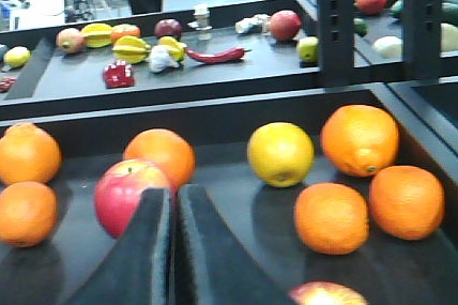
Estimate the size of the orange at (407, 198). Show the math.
Actual size ≈ 7.5 cm
Endpoints: (407, 166), (407, 239)
Size in the image = 239 - 166 = 73 px
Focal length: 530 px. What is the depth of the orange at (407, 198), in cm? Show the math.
Depth = focal length · actual size / size in the image = 530 · 7.5 / 73 = 54.5 cm
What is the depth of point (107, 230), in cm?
60.7
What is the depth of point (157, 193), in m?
0.11
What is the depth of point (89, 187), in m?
0.77
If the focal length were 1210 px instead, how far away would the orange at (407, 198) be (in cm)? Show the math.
Depth = focal length · actual size / size in the image = 1210 · 7.5 / 73 = 124.3 cm
